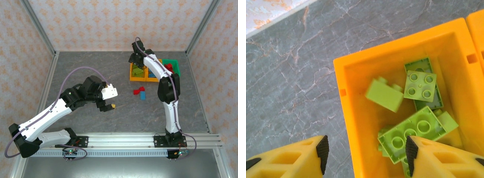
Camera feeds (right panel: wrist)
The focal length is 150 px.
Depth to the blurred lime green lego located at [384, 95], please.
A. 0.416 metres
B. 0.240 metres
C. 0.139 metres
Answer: C
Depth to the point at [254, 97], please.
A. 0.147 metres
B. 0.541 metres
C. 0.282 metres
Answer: C
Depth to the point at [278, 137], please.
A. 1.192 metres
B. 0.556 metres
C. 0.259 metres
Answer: C
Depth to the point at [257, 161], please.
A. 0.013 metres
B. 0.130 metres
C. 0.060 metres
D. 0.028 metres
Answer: C
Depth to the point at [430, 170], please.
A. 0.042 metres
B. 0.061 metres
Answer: B
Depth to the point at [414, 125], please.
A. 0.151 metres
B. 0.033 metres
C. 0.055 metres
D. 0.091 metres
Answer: A
